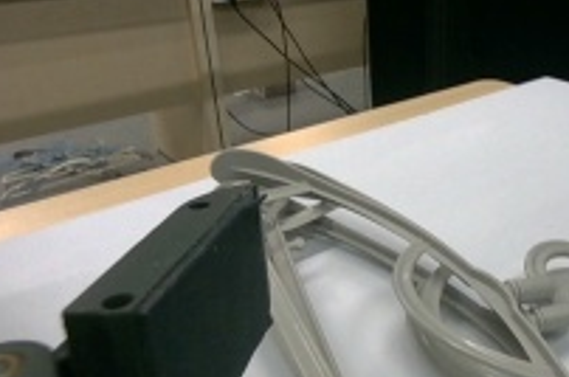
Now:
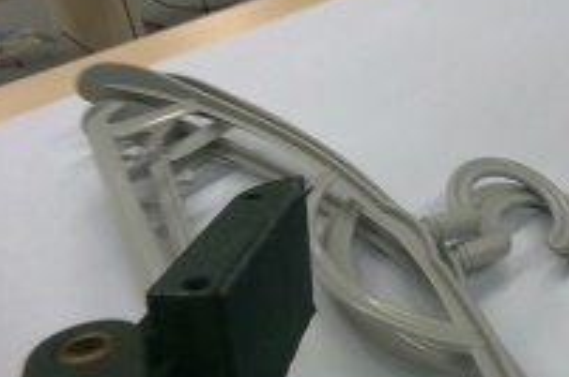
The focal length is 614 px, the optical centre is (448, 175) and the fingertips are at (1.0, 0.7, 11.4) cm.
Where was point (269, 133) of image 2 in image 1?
[368, 210]
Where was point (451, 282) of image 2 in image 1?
[529, 329]
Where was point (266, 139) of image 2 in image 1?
[365, 216]
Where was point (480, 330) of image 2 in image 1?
[557, 370]
